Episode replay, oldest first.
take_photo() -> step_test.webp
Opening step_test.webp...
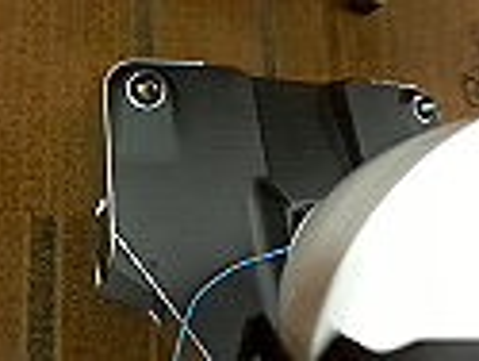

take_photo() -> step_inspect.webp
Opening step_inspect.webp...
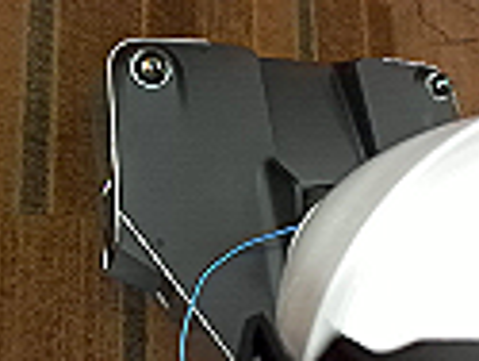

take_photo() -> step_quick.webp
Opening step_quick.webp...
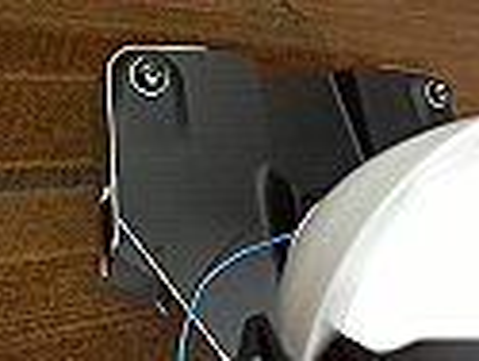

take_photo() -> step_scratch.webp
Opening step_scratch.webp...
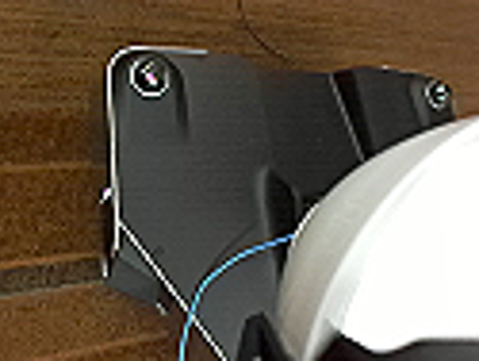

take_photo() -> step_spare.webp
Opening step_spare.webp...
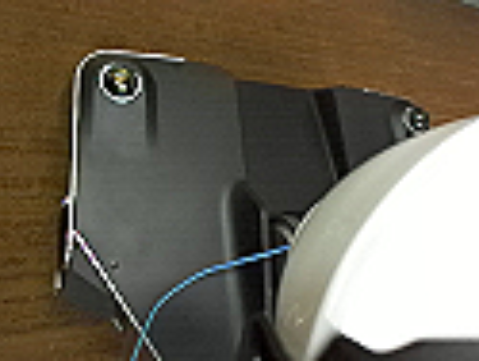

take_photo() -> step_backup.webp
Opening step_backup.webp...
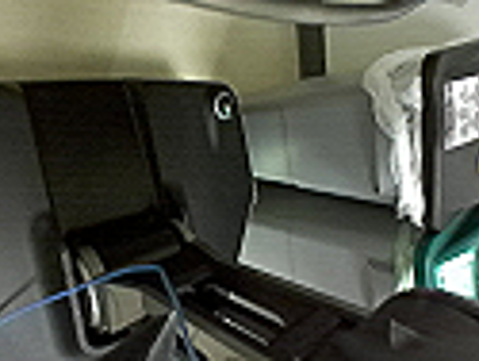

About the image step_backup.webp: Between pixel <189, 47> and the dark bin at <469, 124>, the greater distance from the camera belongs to pixel <189, 47>.
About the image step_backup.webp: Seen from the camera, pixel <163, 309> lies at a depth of 39.1 cm.
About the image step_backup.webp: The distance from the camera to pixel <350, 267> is 75.3 cm.
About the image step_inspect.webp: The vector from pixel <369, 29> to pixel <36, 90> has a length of 89.4 cm.
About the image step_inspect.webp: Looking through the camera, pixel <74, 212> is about 66.3 cm away.
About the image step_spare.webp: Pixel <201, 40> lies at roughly 67.6 cm from the camera.
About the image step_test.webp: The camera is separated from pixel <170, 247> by 42.9 cm.
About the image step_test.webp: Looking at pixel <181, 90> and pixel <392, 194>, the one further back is pixel <181, 90>.
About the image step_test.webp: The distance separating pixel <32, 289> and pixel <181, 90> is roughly 46.8 cm.
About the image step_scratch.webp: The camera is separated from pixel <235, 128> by 49.3 cm.
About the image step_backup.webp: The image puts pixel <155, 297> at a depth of 40.5 cm.
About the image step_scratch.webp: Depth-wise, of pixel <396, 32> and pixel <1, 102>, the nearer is pixel <1, 102>.
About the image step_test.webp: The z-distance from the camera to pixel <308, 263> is 17.8 cm.
